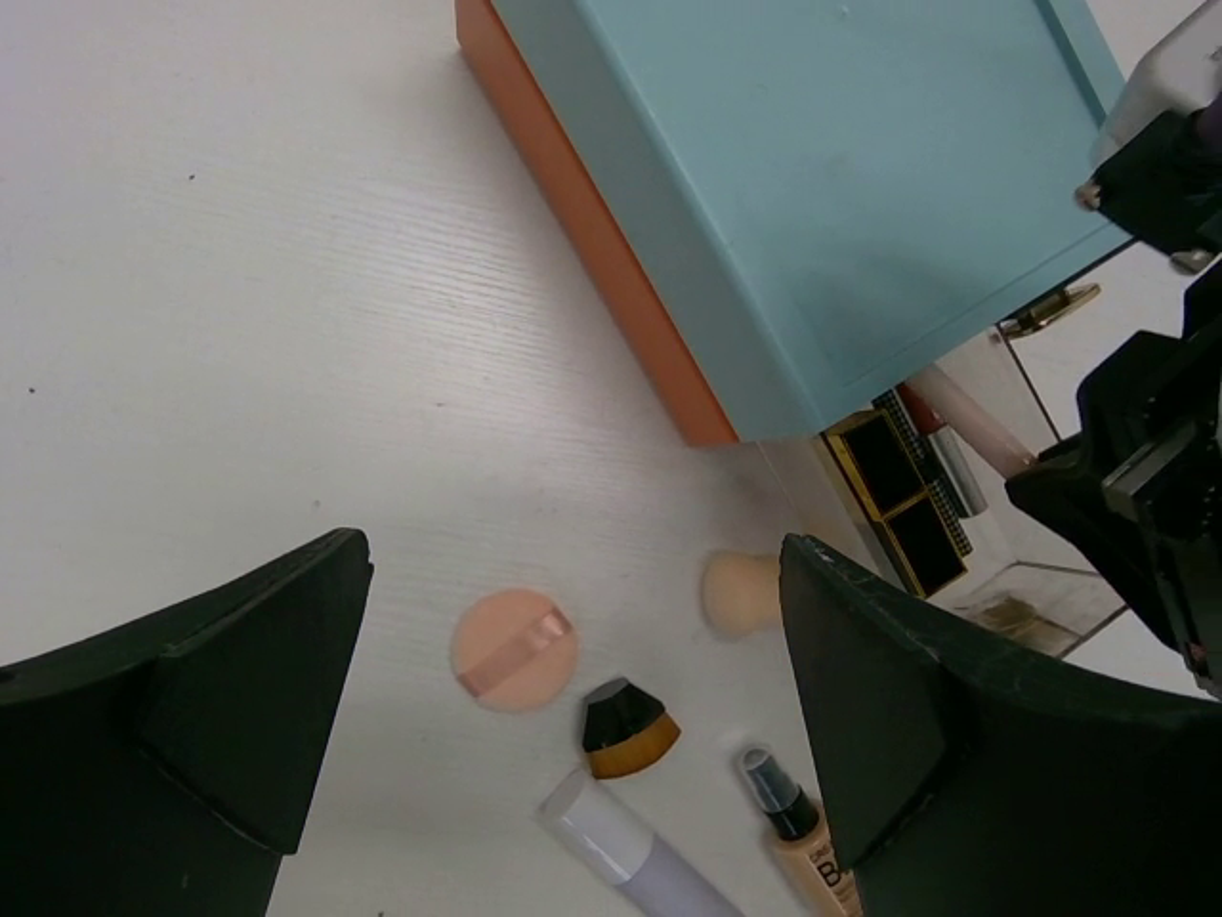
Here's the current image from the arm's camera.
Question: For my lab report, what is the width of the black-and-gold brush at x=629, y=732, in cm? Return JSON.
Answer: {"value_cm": 4.3}

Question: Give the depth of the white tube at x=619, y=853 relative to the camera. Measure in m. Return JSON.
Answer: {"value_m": 0.347}

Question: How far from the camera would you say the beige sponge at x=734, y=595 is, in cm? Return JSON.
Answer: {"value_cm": 37.1}

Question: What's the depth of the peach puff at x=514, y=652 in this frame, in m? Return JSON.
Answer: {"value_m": 0.359}

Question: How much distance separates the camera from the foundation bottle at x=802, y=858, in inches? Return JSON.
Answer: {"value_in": 14.0}

